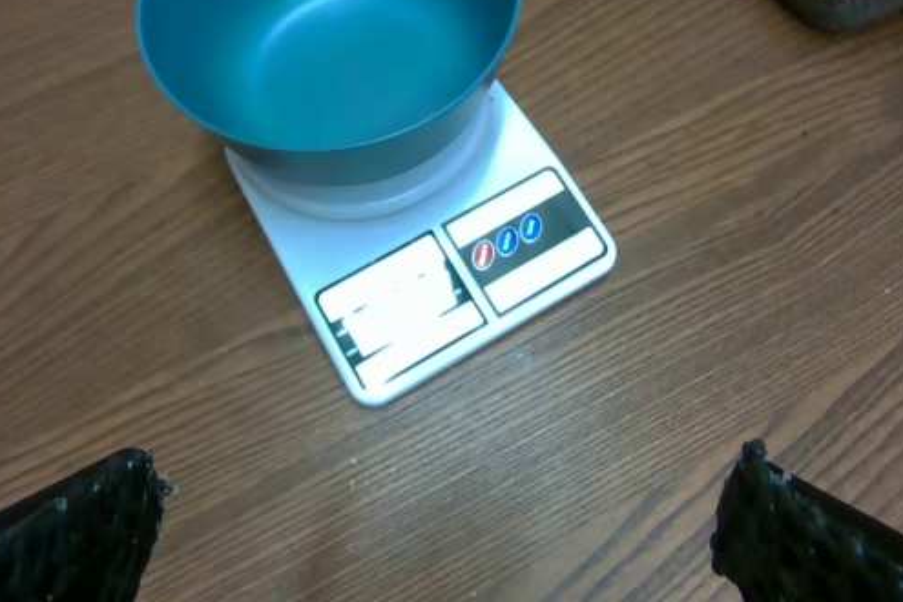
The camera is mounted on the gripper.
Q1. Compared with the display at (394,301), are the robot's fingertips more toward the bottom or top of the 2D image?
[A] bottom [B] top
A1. [A] bottom

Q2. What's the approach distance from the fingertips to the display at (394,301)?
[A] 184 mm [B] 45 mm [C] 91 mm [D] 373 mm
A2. [A] 184 mm

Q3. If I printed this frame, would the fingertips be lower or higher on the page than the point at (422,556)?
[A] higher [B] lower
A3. [A] higher

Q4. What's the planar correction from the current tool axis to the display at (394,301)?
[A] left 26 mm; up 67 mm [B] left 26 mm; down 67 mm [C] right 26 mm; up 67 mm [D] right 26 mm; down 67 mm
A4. [B] left 26 mm; down 67 mm

